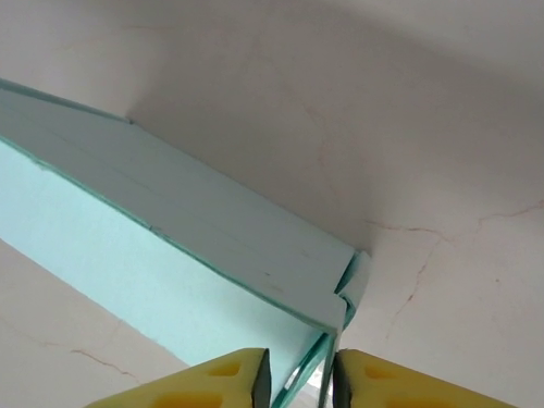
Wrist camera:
depth of the surface at (329, 220)
(in metres) Return JSON.
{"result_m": 0.22}

how far away is the surface at (222, 291) from the camera in this shot
(in metres) Return JSON.
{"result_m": 0.12}

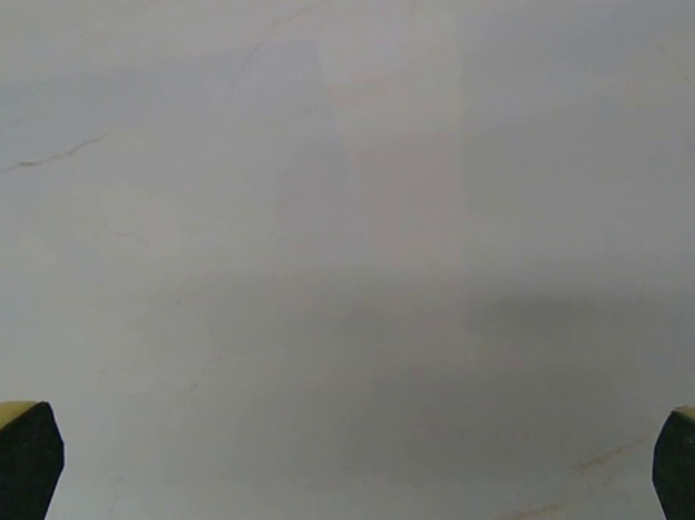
depth of the surface at (643, 17)
(in metres) Return JSON.
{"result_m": 0.28}

how far away is the surface at (16, 127) from the camera in this shot
(in metres) Return JSON.
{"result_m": 0.32}

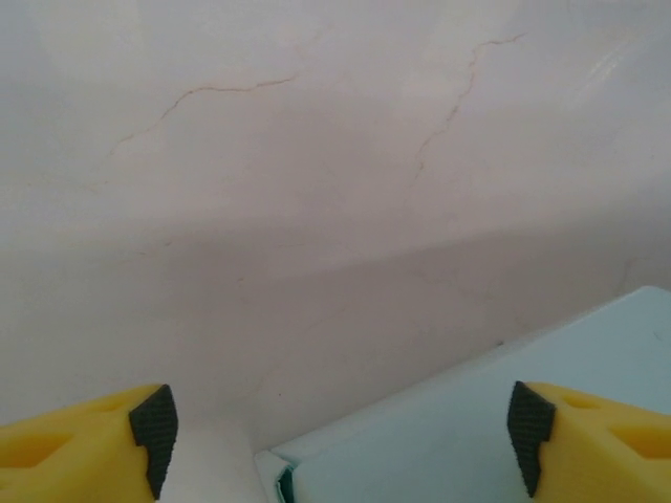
depth of the surface at (576, 440)
(in metres) Return JSON.
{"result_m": 0.07}

how far away is the surface at (36, 151) from the camera in this shot
(in metres) Return JSON.
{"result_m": 0.22}

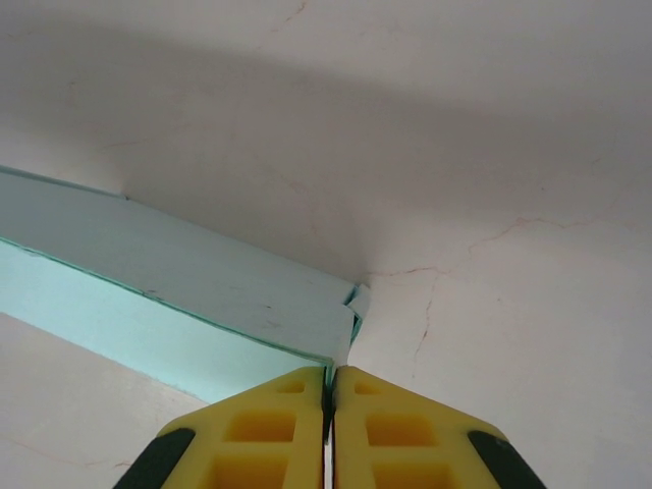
depth of the surface at (552, 186)
(in metres) Return JSON.
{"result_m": 0.20}

how far away is the surface at (131, 211) from the camera in this shot
(in metres) Return JSON.
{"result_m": 0.22}

